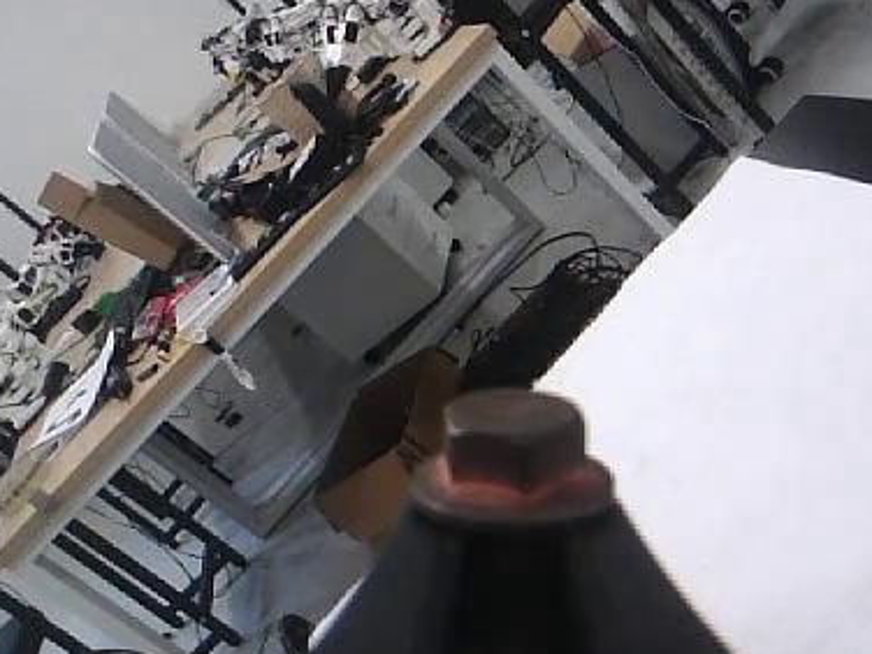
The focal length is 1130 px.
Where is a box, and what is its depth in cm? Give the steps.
Pixel: (395, 418)
Edges: (347, 534), (430, 348)
Apparent size = √((430 - 347)² + (534 - 348)²) = 204 px
Real size ≈ 42.9 cm
Depth = focal length × real size / apparent size = 1130 × 42.9 / 204 = 237.6 cm
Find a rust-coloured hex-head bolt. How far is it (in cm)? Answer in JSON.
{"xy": [513, 464], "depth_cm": 10.4}
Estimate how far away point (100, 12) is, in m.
4.558
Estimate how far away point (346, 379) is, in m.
3.514
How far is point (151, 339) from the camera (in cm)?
207.6
